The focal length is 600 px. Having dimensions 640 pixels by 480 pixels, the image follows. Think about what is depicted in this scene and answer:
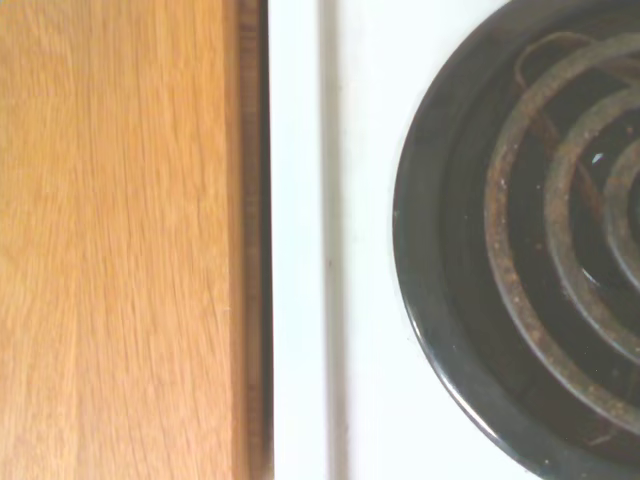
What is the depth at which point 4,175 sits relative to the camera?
8.49 inches

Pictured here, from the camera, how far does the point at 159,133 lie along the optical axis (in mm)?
216

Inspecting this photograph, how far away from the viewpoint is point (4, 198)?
8.48 inches
